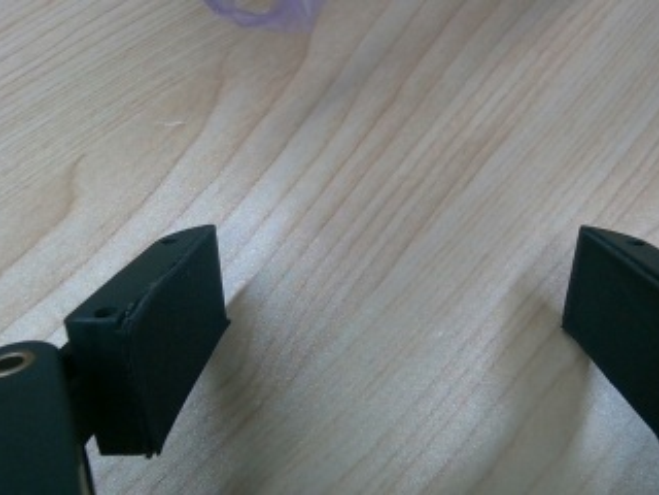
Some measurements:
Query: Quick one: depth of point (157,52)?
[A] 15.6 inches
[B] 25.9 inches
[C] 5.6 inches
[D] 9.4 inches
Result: C
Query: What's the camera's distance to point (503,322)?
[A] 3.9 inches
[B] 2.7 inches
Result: A
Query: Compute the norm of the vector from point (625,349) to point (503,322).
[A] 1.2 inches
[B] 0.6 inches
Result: A
